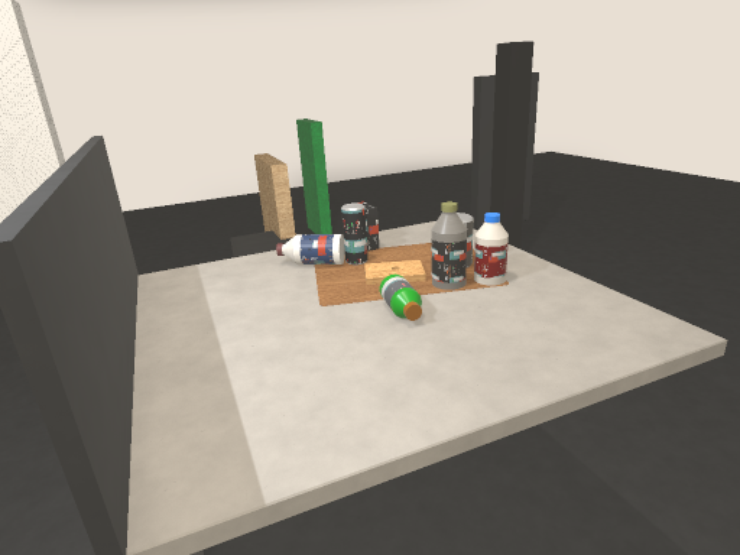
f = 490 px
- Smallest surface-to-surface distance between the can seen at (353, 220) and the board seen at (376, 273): 3.5 centimetres
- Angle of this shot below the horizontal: 23°
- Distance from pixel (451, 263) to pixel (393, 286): 14.6 centimetres
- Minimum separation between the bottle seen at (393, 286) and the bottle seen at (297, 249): 21.0 centimetres
